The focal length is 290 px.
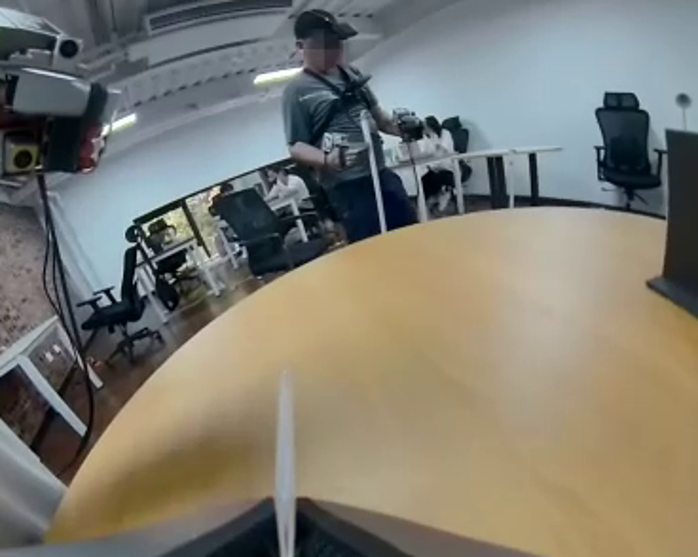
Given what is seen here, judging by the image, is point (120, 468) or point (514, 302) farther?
point (514, 302)

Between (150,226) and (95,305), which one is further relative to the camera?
(150,226)

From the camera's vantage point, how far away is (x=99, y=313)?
2.042 meters

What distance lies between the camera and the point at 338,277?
45.3 centimetres

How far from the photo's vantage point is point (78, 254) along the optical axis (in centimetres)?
347.3

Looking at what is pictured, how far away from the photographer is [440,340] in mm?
245

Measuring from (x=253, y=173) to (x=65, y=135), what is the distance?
546.1 centimetres

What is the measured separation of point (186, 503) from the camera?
5.07 inches

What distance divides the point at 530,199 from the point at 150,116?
534.5 cm

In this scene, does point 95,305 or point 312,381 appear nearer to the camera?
point 312,381

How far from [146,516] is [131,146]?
544.6 cm

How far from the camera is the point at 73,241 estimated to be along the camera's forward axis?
336.3cm

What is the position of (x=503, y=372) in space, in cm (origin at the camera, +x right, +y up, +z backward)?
(11.3, -6.1, -19.2)

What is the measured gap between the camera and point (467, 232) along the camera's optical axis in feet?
1.693

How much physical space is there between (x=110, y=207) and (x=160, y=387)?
5203 millimetres

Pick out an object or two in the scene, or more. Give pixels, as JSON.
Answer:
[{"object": "thin white card", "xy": [287, 444]}]

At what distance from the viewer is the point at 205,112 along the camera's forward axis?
3.989 m

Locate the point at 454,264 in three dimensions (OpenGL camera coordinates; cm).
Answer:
(14.2, 2.2, -39.6)
